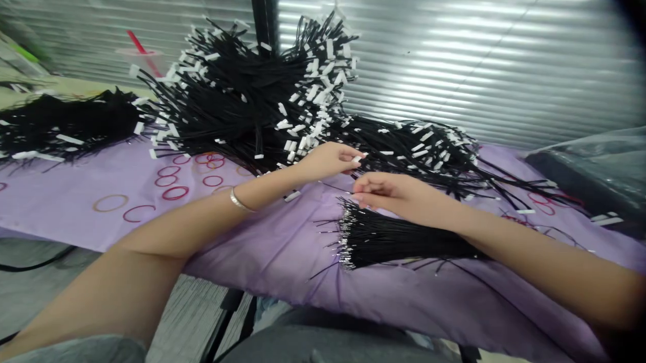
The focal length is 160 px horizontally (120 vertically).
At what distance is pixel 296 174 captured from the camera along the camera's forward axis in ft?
0.681

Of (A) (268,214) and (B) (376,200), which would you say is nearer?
(B) (376,200)

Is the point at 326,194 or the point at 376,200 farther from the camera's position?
the point at 326,194

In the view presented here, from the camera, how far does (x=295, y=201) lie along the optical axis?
29.2 centimetres

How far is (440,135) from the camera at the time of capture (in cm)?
44.0

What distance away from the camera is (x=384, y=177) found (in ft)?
0.641

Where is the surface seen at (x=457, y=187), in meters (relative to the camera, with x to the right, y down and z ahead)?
(0.293, 0.018, 0.383)

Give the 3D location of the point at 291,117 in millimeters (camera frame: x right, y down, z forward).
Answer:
(-67, -177, 331)

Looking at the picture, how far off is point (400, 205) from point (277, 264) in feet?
0.614

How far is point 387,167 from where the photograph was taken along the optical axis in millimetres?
395

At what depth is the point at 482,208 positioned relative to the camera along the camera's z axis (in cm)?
35.2

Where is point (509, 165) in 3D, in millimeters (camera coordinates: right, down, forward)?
(495, -55, 476)

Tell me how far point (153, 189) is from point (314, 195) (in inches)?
11.55

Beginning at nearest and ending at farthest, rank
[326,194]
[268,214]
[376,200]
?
1. [376,200]
2. [268,214]
3. [326,194]

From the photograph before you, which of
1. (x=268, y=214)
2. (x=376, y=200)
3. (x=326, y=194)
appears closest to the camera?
(x=376, y=200)

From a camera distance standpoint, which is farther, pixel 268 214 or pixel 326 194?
pixel 326 194

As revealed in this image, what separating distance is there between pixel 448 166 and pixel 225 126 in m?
0.538

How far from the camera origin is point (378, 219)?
279 millimetres

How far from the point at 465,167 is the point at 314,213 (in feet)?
1.315

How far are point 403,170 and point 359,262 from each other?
11.06 inches

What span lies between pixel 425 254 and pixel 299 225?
0.656ft

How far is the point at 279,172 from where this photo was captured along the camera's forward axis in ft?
0.671

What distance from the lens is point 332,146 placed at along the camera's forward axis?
0.785 ft
